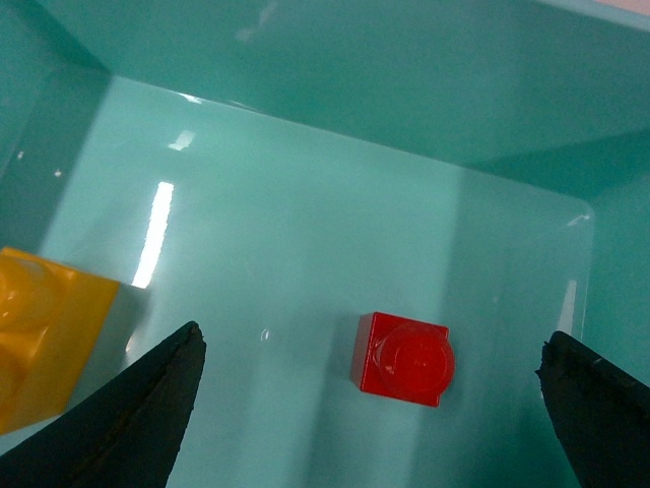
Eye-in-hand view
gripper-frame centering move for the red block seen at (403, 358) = right: 15mm / down: 28mm
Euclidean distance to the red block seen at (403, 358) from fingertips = 40mm
